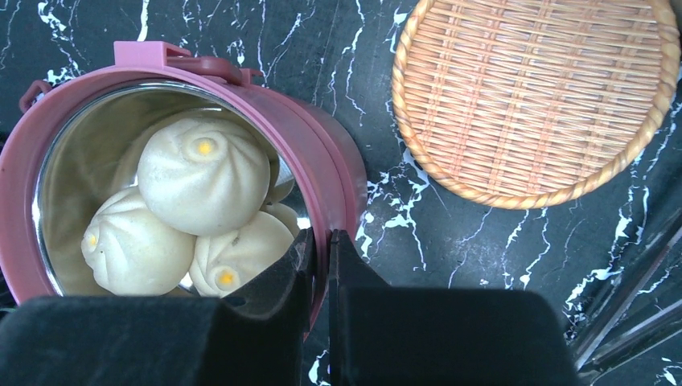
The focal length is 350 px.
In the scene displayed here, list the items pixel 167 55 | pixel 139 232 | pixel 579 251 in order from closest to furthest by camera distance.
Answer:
pixel 167 55
pixel 139 232
pixel 579 251

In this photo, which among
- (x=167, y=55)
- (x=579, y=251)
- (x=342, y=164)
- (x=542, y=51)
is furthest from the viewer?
(x=579, y=251)

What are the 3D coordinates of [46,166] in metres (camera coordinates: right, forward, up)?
(-0.133, 0.155, 0.014)

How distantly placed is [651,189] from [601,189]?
3.3 centimetres

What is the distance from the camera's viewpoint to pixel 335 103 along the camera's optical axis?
0.281 meters

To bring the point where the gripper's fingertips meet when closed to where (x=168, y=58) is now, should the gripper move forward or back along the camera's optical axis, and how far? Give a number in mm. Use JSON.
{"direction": "back", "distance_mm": 20}

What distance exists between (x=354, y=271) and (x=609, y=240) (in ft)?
0.863

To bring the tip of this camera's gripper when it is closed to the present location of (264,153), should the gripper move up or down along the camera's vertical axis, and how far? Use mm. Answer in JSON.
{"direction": "up", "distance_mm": 38}

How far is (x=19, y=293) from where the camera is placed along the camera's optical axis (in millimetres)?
155

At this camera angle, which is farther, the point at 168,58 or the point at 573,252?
the point at 573,252

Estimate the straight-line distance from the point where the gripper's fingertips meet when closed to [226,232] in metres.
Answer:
0.044

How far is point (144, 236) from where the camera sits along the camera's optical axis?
0.504 feet

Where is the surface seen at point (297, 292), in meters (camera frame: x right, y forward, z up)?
(-0.011, 0.084, -0.023)

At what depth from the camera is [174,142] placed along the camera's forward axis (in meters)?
0.145

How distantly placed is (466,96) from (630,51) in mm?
104

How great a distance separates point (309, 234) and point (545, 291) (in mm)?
238

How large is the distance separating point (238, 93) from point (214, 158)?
0.099ft

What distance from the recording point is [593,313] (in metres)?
0.269

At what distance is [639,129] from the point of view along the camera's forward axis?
0.228 m

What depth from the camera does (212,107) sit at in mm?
155

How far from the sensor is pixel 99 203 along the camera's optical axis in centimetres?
17.8

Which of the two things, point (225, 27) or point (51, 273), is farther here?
point (225, 27)

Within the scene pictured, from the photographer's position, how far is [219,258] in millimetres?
157

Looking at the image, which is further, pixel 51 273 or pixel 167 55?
pixel 51 273

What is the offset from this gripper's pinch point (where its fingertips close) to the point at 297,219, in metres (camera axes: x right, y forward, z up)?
(-0.014, 0.022, 0.007)

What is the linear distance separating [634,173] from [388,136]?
18.2cm

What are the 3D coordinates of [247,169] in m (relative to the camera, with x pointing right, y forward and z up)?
(-0.041, 0.150, 0.012)
